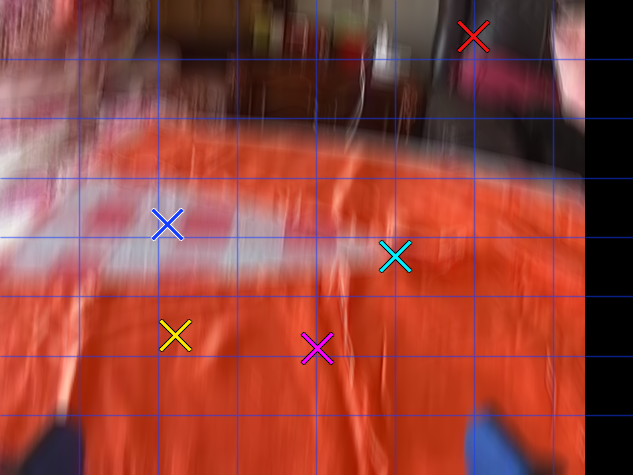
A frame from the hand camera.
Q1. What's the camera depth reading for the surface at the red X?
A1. 49.5 inches.

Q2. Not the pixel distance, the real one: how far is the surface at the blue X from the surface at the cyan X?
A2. 9.7 inches.

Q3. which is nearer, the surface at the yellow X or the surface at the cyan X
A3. The surface at the yellow X.

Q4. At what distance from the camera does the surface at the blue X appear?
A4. 19.5 inches.

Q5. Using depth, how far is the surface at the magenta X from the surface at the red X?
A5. 49.8 inches.

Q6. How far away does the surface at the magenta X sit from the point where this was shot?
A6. 14.4 inches.

